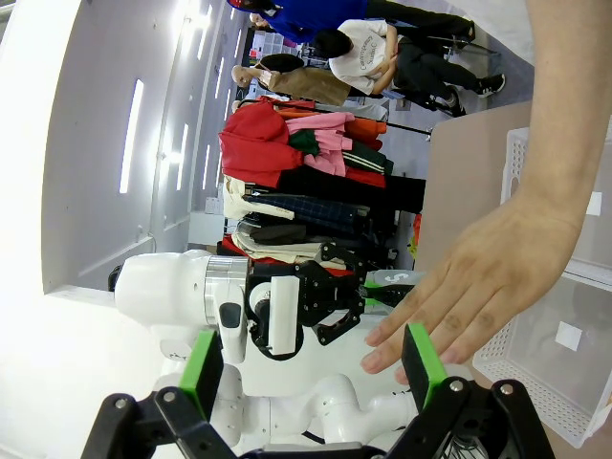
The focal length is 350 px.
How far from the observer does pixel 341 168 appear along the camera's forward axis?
1829mm

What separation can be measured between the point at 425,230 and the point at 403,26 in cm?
177.7

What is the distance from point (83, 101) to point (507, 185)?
2389mm

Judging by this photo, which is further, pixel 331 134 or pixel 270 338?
pixel 331 134

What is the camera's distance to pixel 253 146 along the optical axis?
5.828 feet

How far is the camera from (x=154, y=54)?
9.662ft

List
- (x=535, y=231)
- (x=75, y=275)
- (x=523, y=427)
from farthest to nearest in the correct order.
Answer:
(x=75, y=275), (x=535, y=231), (x=523, y=427)

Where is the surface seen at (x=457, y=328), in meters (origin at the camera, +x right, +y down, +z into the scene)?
(0.110, 0.068, 0.232)

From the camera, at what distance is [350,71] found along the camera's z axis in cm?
192.3

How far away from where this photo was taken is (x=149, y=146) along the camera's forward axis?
11.195 feet

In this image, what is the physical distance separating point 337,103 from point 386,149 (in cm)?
75.0

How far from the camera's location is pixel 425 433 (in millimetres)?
77

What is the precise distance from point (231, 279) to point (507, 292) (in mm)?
280

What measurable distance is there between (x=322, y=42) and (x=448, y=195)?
135.1cm

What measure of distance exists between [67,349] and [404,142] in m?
3.071

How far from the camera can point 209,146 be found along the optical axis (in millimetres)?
5802

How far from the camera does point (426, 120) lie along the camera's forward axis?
2.620m

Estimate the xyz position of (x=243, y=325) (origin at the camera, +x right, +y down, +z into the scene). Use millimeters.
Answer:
(-68, 95, 357)

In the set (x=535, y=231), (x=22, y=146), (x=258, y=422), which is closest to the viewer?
(x=535, y=231)

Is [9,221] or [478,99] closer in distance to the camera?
[9,221]

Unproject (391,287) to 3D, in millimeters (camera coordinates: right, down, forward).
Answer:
(95, 58, 383)

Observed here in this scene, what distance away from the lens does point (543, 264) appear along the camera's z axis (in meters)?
0.210

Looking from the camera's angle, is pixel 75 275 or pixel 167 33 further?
pixel 167 33
